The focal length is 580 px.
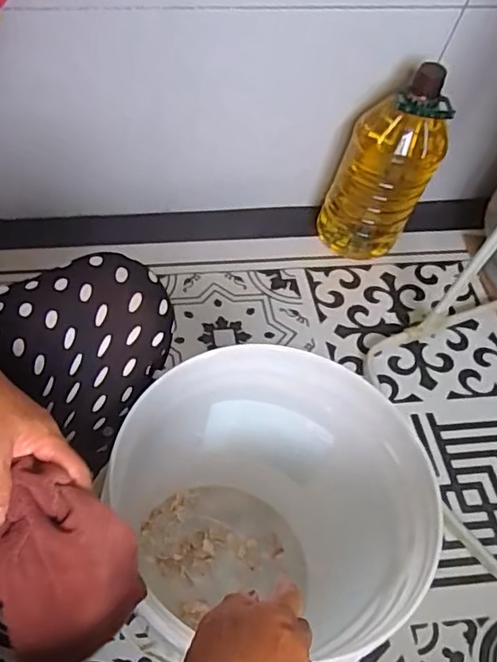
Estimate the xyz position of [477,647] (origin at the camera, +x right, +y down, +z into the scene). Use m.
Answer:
(0.309, 0.446, 0.823)

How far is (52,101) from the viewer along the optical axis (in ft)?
3.216

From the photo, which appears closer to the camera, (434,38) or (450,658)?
(450,658)

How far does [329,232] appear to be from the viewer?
121.8cm

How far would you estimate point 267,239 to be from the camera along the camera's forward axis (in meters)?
1.200

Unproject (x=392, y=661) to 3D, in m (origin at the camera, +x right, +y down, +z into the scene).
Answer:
(0.191, 0.458, 0.792)

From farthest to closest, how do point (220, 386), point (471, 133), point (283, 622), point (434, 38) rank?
point (471, 133)
point (434, 38)
point (220, 386)
point (283, 622)

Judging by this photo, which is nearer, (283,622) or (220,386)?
(283,622)

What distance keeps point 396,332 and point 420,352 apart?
2.14 inches

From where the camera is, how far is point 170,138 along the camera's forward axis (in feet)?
3.610

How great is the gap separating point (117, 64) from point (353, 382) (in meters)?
0.666

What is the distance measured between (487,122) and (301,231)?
37.2 centimetres

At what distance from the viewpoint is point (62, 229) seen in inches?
44.61

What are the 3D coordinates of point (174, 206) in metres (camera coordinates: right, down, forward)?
(-0.163, -0.246, 1.205)

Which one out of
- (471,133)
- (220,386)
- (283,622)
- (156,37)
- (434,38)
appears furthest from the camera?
(471,133)

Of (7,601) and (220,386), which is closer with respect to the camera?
(7,601)

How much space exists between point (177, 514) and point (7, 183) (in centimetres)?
69.7

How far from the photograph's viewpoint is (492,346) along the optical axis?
114.0 cm

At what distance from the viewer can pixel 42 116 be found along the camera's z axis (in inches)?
39.20

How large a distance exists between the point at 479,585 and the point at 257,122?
85.1 centimetres

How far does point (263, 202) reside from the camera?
1.244m

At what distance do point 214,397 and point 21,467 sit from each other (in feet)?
1.041

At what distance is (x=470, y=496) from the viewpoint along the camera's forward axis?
958mm
